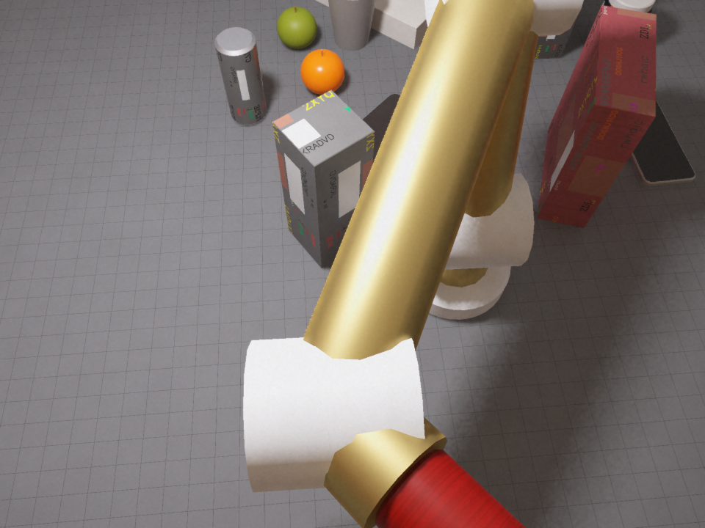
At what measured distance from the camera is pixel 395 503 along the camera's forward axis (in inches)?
13.84

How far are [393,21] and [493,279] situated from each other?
474 millimetres

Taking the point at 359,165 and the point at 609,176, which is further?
the point at 609,176

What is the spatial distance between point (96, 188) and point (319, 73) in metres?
0.35

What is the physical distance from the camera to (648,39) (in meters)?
0.66

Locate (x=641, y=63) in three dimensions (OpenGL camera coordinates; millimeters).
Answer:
(312, 217, -640)

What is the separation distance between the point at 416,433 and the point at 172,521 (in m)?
0.36

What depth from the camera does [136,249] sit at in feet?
2.50

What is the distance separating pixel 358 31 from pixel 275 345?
2.162 feet

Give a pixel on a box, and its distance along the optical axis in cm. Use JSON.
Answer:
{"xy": [600, 115], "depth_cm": 61.9}

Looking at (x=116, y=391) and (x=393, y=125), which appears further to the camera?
(x=116, y=391)

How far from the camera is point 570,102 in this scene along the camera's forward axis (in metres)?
0.74

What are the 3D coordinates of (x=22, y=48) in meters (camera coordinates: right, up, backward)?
(-0.526, 0.344, -0.943)

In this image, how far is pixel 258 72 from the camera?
0.80 m

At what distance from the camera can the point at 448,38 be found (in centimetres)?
44.1

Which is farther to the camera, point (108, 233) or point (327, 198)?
point (108, 233)

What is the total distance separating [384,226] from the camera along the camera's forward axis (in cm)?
40.4

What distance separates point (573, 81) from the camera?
758 mm
